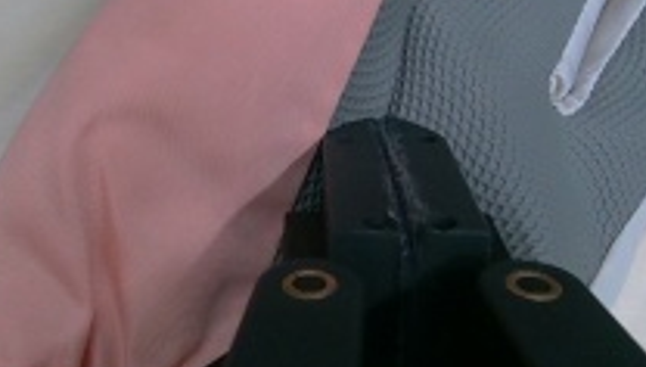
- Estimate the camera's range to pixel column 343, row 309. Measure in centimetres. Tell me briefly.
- Approximately 6.9 centimetres.
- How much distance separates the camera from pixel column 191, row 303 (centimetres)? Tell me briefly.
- About 10.6 centimetres from the camera.
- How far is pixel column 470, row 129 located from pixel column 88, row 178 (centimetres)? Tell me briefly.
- Somewhere around 6.2 centimetres.
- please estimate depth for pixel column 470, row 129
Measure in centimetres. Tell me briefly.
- It's about 11.4 centimetres away.
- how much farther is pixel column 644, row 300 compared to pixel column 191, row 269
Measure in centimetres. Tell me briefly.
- Pixel column 644, row 300 is farther by 3.4 centimetres.
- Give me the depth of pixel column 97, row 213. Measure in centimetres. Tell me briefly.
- 10.4 centimetres from the camera.
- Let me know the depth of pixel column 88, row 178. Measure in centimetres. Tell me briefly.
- Depth: 10.5 centimetres.
